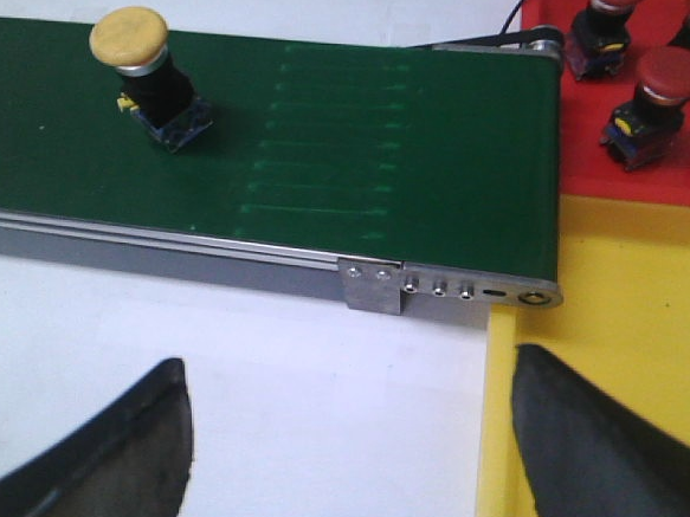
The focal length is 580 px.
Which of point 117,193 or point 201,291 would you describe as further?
point 201,291

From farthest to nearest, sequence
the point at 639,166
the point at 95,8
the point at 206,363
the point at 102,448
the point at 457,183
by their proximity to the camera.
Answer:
the point at 95,8 → the point at 639,166 → the point at 206,363 → the point at 457,183 → the point at 102,448

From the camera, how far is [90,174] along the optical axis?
1.102ft

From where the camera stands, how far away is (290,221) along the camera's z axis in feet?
1.02

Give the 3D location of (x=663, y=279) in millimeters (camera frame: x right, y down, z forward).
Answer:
(190, 13, 351)

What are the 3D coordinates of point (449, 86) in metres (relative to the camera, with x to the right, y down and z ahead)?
(0.062, -0.102, 0.343)

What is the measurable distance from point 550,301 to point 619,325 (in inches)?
2.95

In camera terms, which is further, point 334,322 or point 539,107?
point 334,322

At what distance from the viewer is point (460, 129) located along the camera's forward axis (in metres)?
0.33

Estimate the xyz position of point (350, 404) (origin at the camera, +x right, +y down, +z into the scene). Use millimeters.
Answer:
(3, 83, 338)

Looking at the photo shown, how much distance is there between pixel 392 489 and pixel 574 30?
0.33m

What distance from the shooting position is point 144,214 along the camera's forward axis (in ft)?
1.05

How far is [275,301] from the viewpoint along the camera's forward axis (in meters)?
0.37

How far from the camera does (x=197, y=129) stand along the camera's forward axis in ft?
1.11

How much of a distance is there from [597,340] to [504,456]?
0.10m

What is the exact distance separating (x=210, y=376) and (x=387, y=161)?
0.17m

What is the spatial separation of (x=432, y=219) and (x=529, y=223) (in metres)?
0.05

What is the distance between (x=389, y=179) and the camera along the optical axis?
319 mm

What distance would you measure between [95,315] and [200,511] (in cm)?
14.0

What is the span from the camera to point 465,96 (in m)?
0.34

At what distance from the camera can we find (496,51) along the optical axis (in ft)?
1.16

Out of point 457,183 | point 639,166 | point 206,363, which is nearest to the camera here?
point 457,183

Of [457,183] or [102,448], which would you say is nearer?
[102,448]
